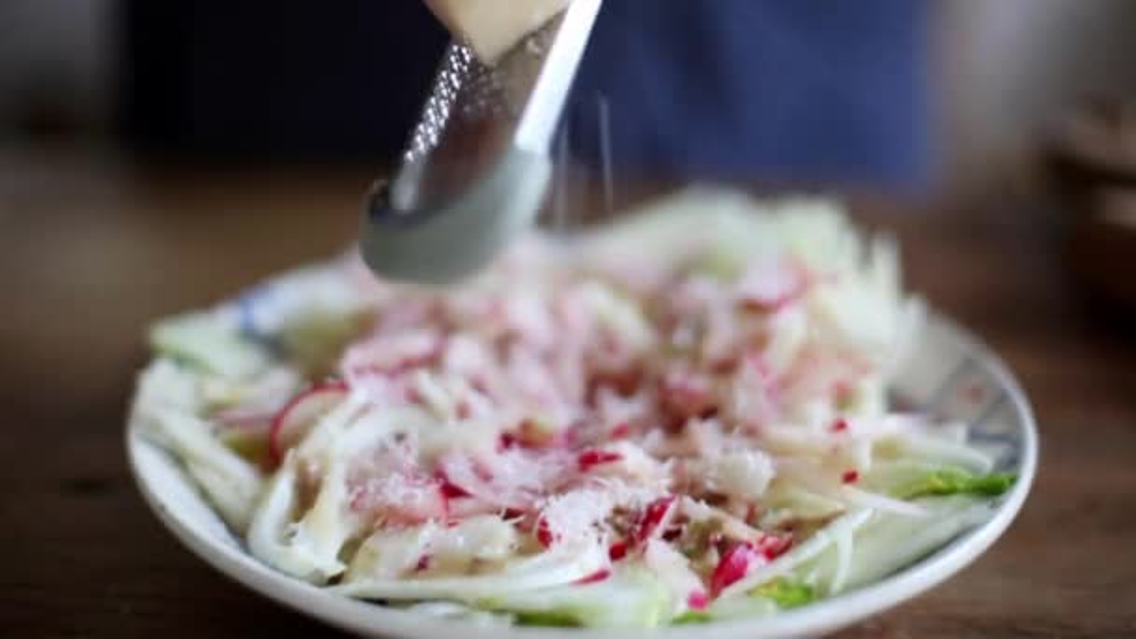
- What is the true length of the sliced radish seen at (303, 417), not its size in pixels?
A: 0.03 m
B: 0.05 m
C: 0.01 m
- A
